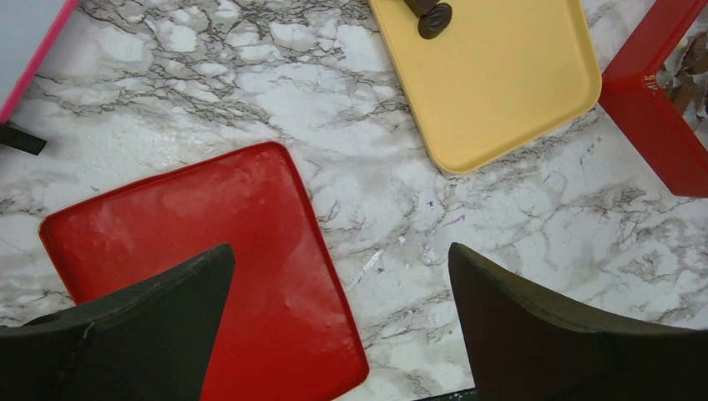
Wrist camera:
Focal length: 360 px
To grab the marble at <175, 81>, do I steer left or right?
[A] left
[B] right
[A] left
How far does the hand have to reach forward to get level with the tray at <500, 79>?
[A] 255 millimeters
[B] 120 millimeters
[A] 255 millimeters
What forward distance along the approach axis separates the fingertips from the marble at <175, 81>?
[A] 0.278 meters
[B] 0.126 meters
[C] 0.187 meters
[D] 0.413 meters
[C] 0.187 meters
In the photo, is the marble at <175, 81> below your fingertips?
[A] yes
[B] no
[B] no
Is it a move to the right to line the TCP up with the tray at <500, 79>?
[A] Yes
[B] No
[A] Yes
